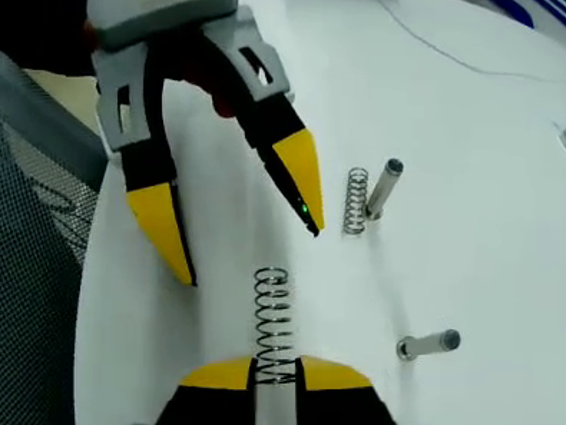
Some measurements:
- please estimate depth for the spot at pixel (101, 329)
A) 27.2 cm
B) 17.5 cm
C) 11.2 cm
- B)
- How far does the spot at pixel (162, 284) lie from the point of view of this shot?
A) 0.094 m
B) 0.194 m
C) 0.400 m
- B)
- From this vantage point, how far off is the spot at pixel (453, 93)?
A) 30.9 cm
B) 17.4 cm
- A)
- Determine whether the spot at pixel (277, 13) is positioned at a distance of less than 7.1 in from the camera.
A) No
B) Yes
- A)
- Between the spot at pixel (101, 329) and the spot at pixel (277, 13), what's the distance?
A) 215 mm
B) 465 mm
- B)
